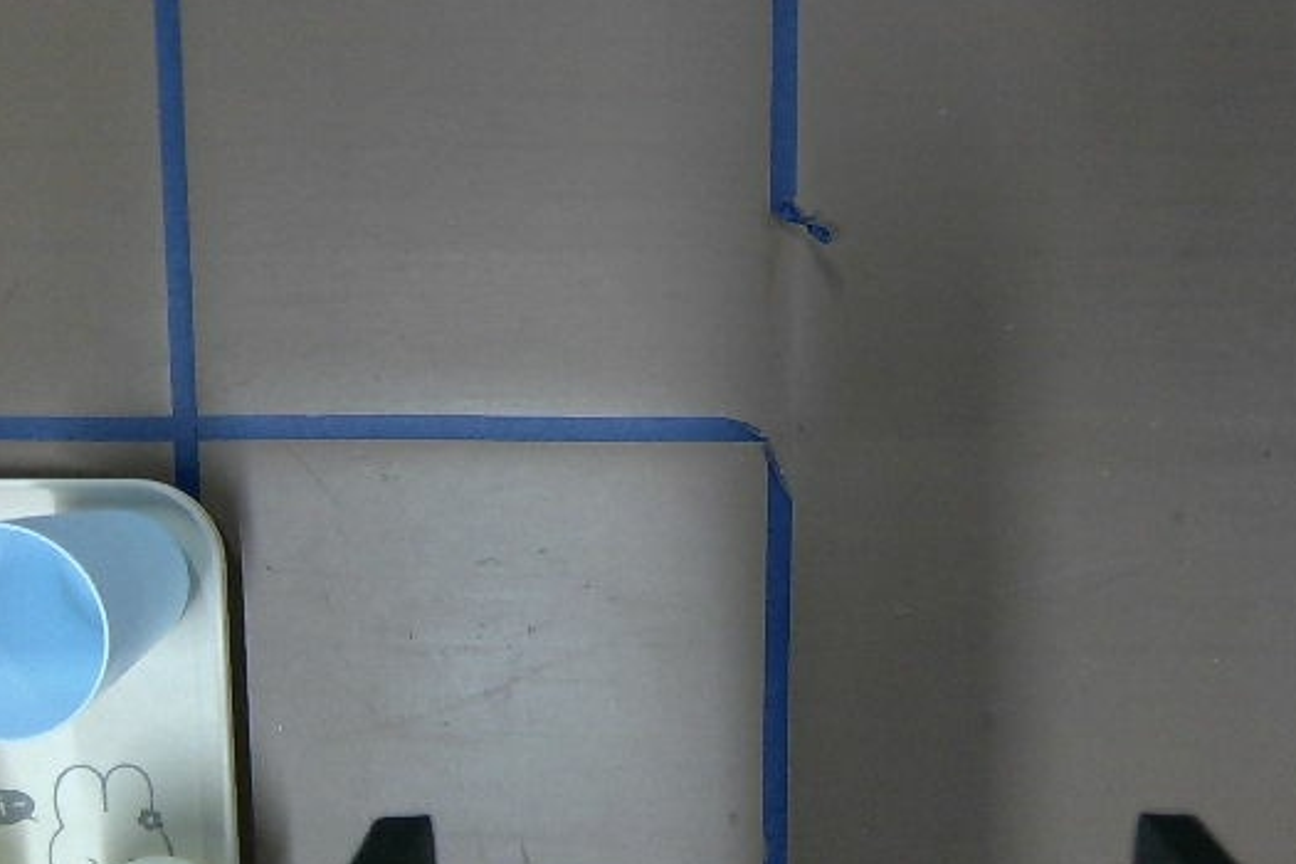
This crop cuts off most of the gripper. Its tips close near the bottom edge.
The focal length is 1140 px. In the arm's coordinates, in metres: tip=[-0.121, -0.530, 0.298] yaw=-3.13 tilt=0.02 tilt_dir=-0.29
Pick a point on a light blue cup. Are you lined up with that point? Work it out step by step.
Light blue cup: at (35, 608)
Going straight down, the gripper lands at: (752, 495)
Error right in the picture ~ -0.281 m
Error up in the picture ~ -0.039 m
Picture right, in the arm's axes = (cos(yaw), sin(yaw)) = (cos(-3.13), sin(-3.13)) = (-1.000, -0.012)
Picture up, in the arm's axes = (-sin(yaw), cos(yaw)) = (0.012, -1.000)
Move = error right * picture right + error up * picture up = -0.281 * (-1.000, -0.012) + (-0.039) * (0.012, -1.000) = (0.281, 0.042) m
Target = tip + move = (-0.121, -0.530) + (0.281, 0.042) = (0.160, -0.488) m
Length of the move = sqrt(0.281**2 + 0.042**2) = 0.284 m
Lined up (within 0.02 m)? 0.284 >= 0.02, so no
